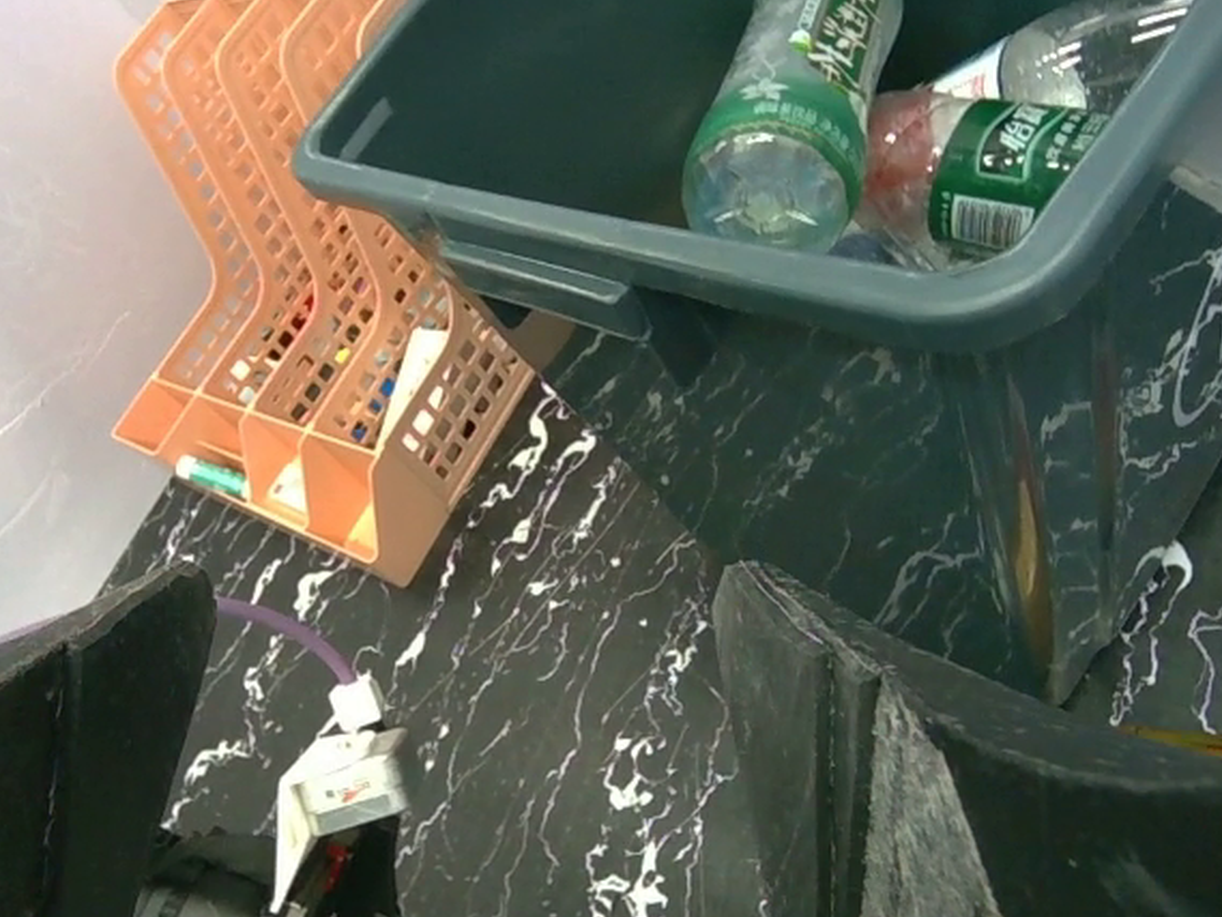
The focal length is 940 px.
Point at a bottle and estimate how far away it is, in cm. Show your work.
Pixel: (774, 175)
Edges: (727, 76), (865, 107)
Apparent span = sqrt((865 - 727)**2 + (107 - 76)**2) = 141 px
True span ~ 5.3 cm
Depth = focal length * true span / apparent span = 940 * 5.3 / 141 = 35.3 cm
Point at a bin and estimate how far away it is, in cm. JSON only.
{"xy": [924, 437], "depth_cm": 24.1}
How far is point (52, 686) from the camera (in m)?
0.10
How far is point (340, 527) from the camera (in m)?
0.70
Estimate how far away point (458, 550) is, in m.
0.67
